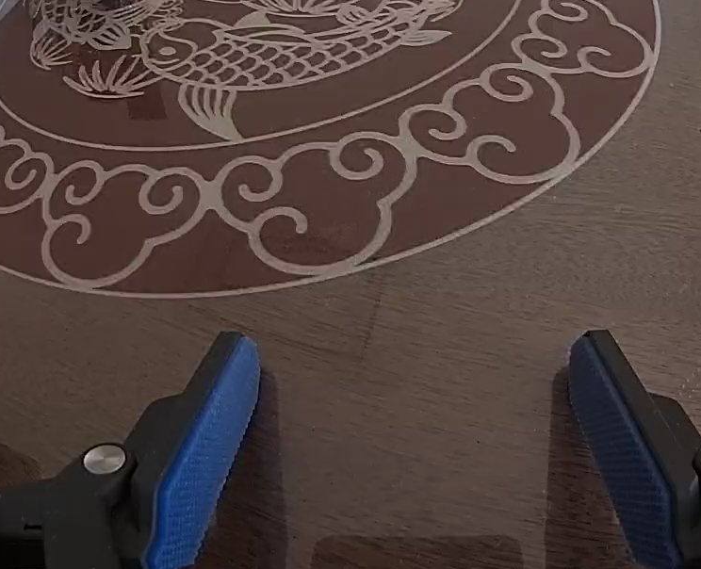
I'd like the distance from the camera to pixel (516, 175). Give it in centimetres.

Depth: 15.3cm.

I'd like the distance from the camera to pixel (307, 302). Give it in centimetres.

Depth: 14.1cm.

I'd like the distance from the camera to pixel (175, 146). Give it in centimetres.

Depth: 17.1cm.

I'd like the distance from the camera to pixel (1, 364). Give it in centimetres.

Depth: 13.8cm.

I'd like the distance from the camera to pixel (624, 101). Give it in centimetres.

Depth: 16.4cm.

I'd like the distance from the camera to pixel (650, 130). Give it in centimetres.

Depth: 15.7cm.

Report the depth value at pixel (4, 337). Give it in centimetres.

Close to 14.2cm.

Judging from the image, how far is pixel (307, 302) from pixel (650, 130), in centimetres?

Best guess: 11.5cm.

